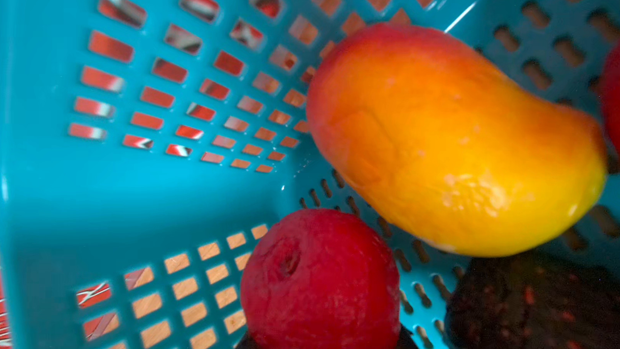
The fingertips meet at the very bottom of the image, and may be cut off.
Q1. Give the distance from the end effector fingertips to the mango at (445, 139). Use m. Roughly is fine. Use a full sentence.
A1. The mango at (445, 139) is located 0.08 m from the end effector's fingertips.

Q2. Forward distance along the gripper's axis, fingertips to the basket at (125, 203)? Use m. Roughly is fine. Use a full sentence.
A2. Ignoring sideways offset, the basket at (125, 203) is ahead of the fingertips along the approach axis by 0.03 m.

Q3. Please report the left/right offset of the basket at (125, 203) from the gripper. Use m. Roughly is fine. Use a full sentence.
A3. The sideways correction needed to align the end effector with the basket at (125, 203) is 0.08 m to the left.

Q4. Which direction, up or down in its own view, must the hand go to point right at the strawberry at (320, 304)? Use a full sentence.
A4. To be aimed dead at the strawberry at (320, 304), I should move in my camera view up.

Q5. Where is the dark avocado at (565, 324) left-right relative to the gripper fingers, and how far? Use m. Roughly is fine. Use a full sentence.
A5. Relative to the jaws, the side-to-side position of the dark avocado at (565, 324) is 0.05 m to the right.

